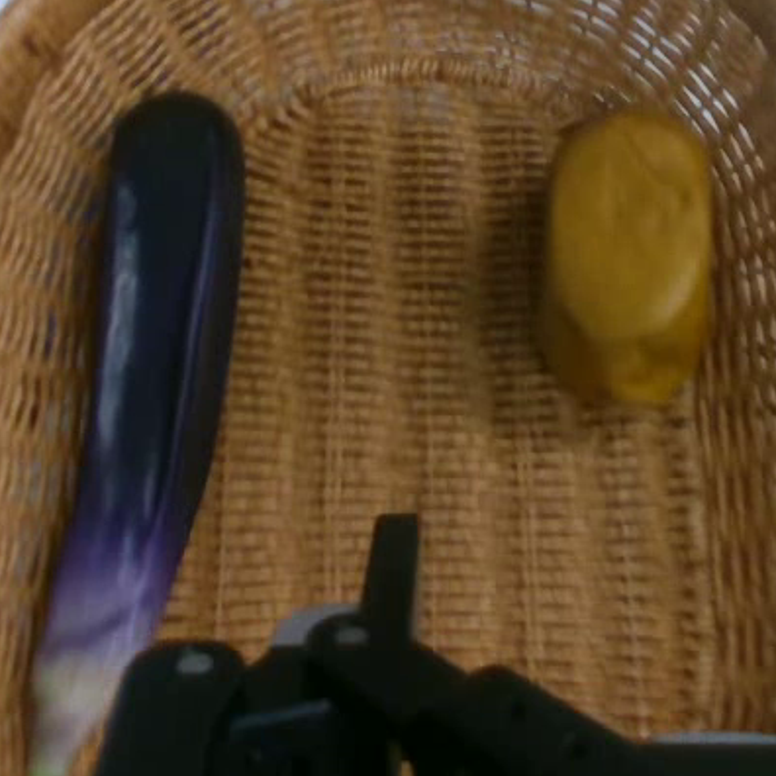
Would the eggplant go between two walls 2 cm apart?
(A) Yes (B) No
Answer:
B
Report the longest visible dimension of the eggplant.
(A) 9.2 cm (B) 18.2 cm
Answer:
B
